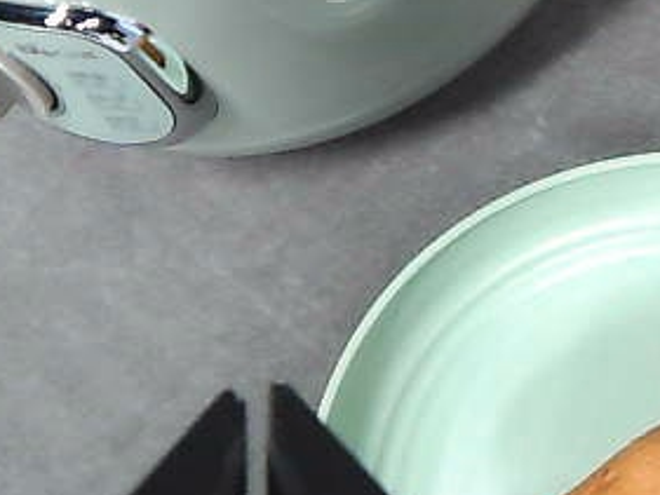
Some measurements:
Can you estimate how far the spot at <8, 249> is from the spot at <407, 317> in metres? Number only.
Answer:
0.166
Looking at this photo, what's the depth of the spot at <8, 249> in metres? Number only.
Answer:
0.393
Estimate how far the spot at <499, 334> lies from the spot at <543, 238> in the physical scene. Answer in metres. Number only.
Answer:
0.031
